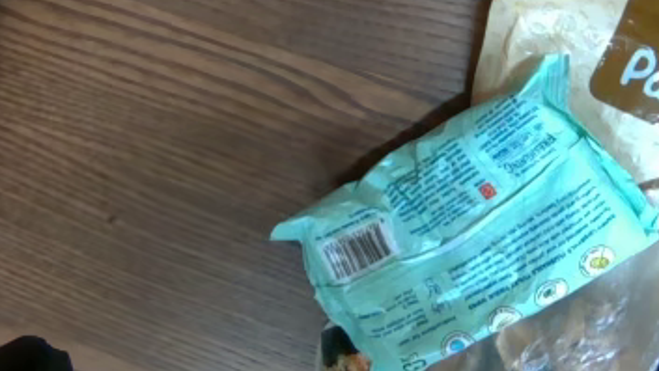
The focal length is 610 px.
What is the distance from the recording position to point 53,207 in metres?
0.288

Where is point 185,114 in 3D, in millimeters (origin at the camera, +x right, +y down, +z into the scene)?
(-63, -32, 269)

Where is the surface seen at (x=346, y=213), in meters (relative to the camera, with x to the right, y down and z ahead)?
(0.006, 0.010, 0.225)

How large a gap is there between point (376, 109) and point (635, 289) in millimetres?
121

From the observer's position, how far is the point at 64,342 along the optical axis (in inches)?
11.83

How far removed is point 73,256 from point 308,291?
113 millimetres

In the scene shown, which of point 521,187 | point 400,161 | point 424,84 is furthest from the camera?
point 424,84

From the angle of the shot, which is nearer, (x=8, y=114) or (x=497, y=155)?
(x=497, y=155)

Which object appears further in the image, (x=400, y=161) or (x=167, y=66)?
(x=167, y=66)

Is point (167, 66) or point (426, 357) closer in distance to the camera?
point (426, 357)

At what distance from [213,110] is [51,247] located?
0.105 meters

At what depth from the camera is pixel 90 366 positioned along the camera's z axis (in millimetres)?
301

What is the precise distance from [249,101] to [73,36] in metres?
0.085

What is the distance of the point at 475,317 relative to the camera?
217mm

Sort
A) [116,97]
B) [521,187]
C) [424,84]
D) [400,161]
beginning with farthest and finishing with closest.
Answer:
[116,97]
[424,84]
[400,161]
[521,187]

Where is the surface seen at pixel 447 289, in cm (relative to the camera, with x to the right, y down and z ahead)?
(4.3, 3.8, 22.1)

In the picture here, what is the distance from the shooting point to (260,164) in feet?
0.880

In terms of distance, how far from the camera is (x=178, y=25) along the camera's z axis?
26.2 cm

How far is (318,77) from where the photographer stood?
25.8 centimetres

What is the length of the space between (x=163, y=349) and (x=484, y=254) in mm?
163

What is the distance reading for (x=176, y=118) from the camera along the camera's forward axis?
0.887 feet

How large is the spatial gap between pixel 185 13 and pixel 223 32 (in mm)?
18

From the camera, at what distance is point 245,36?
0.850ft
